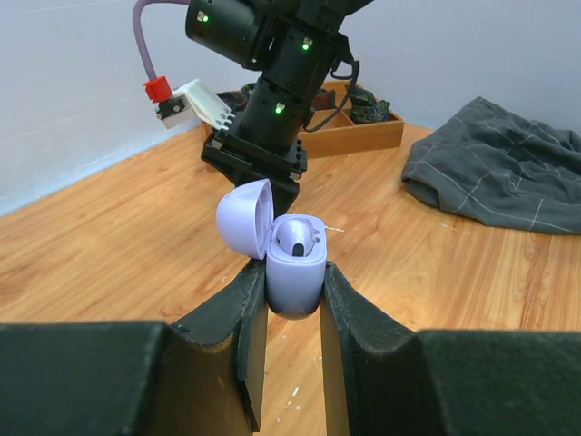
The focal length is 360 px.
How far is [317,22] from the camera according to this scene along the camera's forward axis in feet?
0.873

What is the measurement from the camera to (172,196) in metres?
0.534

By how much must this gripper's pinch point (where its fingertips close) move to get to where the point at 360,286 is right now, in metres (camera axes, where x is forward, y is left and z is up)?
(0.235, -0.071, -0.052)

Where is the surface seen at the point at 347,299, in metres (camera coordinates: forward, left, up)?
(0.098, -0.014, -0.021)

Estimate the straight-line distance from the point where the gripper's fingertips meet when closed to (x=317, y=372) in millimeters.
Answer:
196

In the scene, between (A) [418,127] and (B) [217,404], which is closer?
(B) [217,404]

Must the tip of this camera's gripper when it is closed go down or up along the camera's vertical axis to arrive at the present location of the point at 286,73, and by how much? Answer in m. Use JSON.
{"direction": "up", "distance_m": 0.143}

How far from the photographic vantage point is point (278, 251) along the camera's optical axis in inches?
4.62

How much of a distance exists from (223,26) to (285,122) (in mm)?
92

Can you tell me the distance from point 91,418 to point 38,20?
647 mm

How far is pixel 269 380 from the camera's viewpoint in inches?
11.94

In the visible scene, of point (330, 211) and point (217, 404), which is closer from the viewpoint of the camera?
point (217, 404)

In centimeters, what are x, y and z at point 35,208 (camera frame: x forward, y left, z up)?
(52.0, 38.7, 1.9)

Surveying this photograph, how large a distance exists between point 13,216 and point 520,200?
2.313 feet

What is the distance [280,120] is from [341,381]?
28.5 centimetres

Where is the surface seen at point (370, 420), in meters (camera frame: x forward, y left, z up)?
(0.055, -0.012, -0.031)

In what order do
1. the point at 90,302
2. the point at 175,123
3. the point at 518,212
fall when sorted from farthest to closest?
1. the point at 518,212
2. the point at 90,302
3. the point at 175,123

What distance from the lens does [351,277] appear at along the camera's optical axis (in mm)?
396

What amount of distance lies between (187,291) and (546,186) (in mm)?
477

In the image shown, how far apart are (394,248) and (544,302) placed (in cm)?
16.1

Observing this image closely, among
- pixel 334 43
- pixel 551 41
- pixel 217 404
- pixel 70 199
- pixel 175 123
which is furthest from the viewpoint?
pixel 551 41

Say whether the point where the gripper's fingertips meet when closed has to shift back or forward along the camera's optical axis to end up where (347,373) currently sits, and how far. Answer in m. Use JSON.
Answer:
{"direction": "back", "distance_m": 0.090}

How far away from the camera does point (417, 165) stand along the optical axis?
49.7 cm

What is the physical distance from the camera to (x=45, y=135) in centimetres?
54.7

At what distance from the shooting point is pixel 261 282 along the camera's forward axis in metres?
0.115

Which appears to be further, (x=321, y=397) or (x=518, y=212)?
(x=518, y=212)

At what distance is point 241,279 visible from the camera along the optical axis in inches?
4.53
